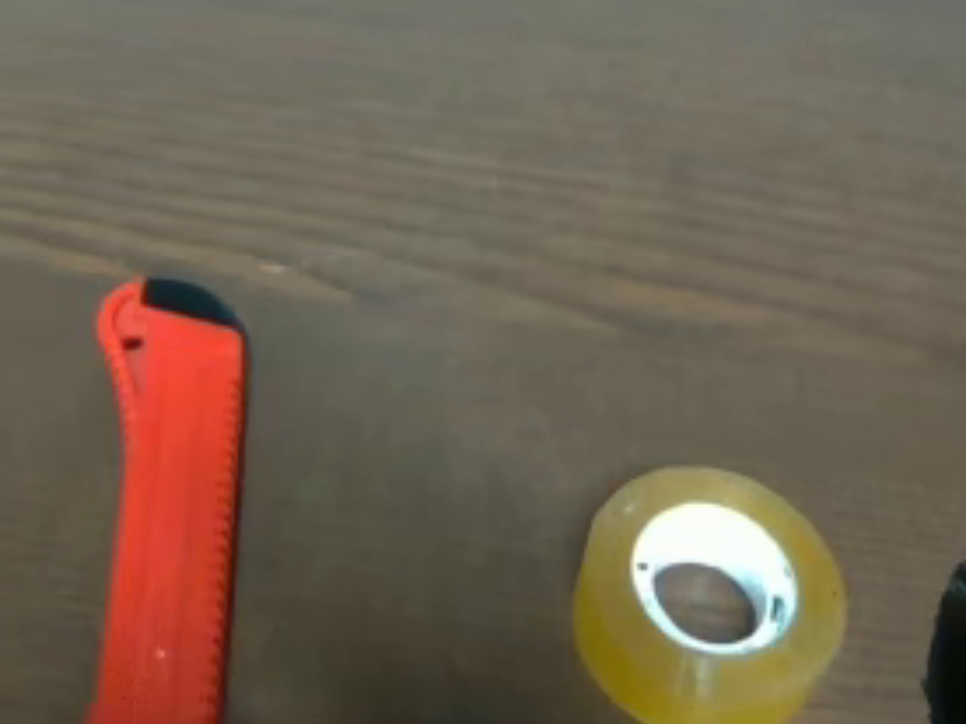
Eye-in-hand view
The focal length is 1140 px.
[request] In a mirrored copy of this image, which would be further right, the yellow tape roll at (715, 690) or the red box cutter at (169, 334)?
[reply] the red box cutter
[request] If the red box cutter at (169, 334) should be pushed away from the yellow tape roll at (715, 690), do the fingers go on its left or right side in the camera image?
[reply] right
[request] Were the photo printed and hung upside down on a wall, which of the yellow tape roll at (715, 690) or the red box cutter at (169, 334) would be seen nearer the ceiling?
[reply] the yellow tape roll
